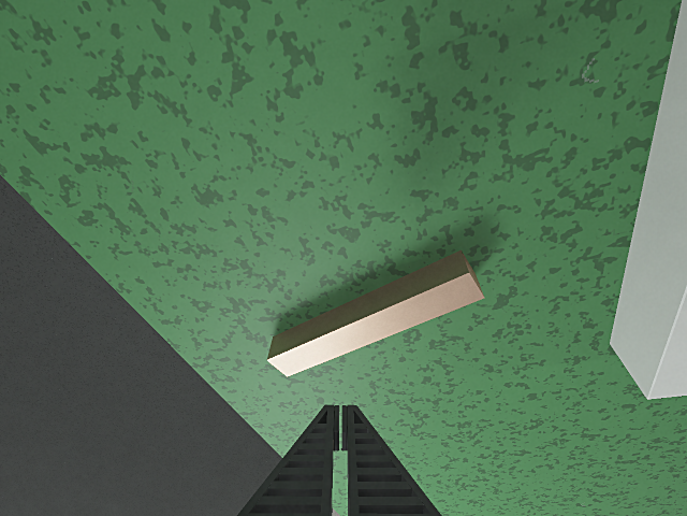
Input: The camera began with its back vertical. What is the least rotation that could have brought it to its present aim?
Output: ~53°
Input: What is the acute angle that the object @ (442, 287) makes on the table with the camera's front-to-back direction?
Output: ~52°
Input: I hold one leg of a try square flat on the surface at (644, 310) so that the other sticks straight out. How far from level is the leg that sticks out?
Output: ~0°
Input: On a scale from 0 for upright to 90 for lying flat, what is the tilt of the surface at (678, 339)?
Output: ~90°
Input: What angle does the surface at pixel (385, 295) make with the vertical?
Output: ~0°
